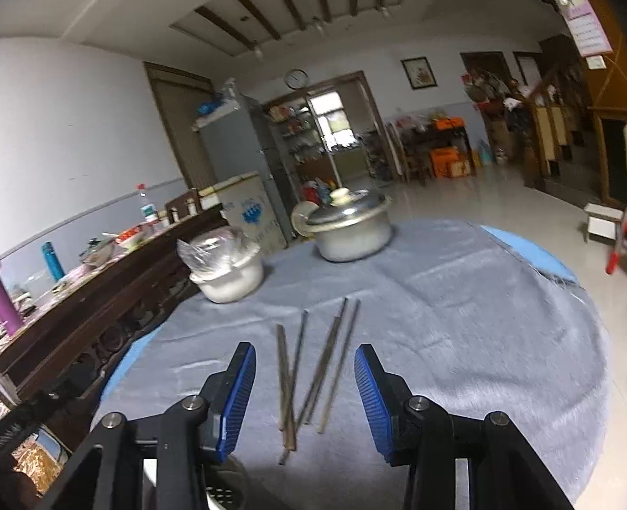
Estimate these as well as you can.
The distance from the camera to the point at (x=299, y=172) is 4.63 m.
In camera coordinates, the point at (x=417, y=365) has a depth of 0.28 m.
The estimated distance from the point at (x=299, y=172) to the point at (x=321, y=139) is 0.72 m.
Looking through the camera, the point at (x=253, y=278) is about 0.63 m away.
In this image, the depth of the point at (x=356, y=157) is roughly 4.92 m.
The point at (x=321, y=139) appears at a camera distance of 4.57 m.
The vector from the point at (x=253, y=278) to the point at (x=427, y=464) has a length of 0.60 m.
